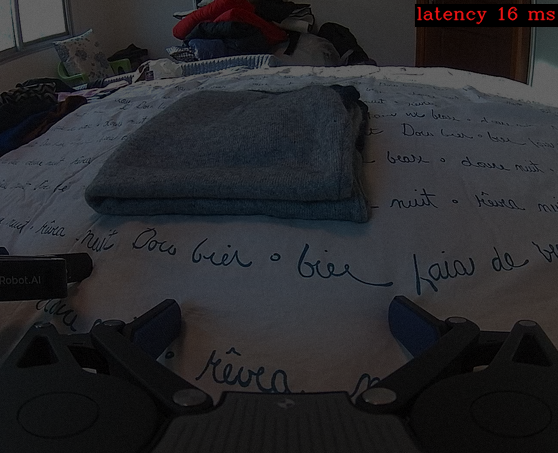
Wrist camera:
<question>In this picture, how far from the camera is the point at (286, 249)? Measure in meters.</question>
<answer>0.182</answer>
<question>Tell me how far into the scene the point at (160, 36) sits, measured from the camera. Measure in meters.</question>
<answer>2.400</answer>
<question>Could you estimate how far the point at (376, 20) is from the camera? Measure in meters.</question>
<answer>2.041</answer>
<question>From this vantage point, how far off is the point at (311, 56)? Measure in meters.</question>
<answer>1.885</answer>
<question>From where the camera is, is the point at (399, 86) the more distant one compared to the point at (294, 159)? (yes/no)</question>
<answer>yes</answer>
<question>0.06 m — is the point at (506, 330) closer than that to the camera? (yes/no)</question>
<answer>no</answer>
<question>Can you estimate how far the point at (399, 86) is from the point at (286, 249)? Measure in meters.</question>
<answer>0.471</answer>
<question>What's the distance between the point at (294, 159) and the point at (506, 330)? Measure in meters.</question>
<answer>0.168</answer>
